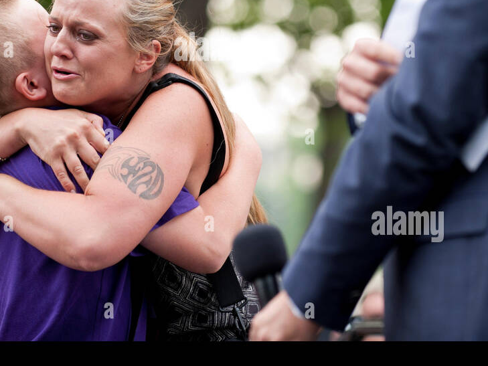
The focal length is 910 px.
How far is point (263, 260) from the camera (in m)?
1.991
